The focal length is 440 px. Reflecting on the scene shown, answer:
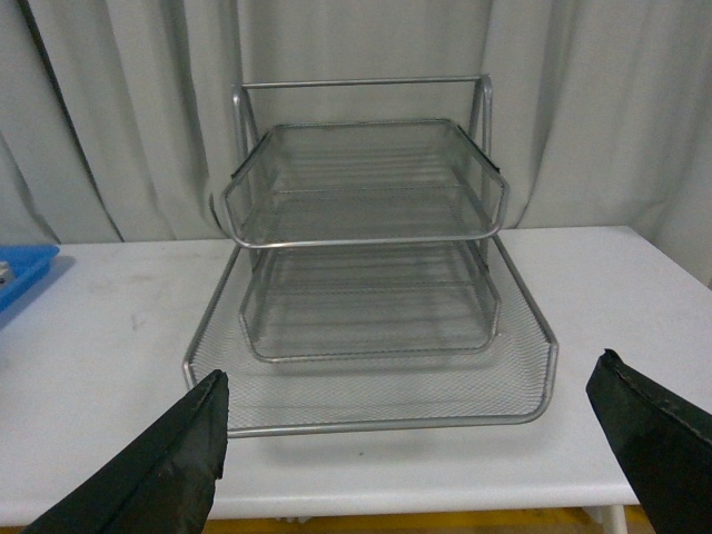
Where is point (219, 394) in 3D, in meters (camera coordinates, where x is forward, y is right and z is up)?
(0.094, -0.029, -0.026)

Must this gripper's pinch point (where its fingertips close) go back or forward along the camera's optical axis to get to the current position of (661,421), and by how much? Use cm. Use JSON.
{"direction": "back", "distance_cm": 2.2}

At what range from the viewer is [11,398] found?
447 millimetres

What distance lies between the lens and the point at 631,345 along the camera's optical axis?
492 millimetres

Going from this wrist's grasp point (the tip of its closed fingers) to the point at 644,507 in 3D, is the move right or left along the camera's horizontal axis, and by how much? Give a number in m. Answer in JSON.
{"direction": "right", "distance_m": 0.049}

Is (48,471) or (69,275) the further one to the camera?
(69,275)

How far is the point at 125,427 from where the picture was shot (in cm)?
41.0

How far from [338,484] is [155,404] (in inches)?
8.04

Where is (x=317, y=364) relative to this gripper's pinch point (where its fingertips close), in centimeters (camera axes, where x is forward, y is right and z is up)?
(36.7, -4.9, -7.5)

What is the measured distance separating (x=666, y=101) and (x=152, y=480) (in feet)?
2.43

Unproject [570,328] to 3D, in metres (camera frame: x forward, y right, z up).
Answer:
(0.519, 0.252, -0.066)

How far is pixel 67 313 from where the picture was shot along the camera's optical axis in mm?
566

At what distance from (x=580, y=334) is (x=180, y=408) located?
0.52 meters

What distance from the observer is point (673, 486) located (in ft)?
0.25

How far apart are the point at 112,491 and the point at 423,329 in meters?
0.47

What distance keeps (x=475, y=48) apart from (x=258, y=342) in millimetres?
465

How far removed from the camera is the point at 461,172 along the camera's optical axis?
631 mm

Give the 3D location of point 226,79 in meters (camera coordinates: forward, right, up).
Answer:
(0.589, -0.174, 0.258)

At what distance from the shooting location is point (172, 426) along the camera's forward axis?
0.08 meters

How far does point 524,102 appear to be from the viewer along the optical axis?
0.61 meters

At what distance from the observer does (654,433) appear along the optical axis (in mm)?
80

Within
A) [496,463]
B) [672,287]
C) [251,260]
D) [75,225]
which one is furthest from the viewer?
[75,225]

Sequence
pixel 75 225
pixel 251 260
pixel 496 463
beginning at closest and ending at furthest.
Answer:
pixel 496 463, pixel 251 260, pixel 75 225

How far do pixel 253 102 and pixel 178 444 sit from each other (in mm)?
607

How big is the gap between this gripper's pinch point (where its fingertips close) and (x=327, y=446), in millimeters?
312

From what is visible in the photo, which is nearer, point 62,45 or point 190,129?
point 62,45

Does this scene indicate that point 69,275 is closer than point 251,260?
No
